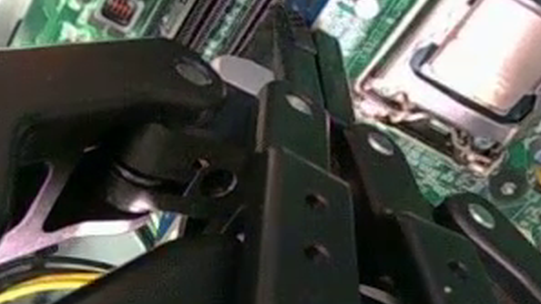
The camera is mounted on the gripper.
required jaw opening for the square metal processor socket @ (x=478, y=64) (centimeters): 3
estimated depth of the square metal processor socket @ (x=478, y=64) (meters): 0.20
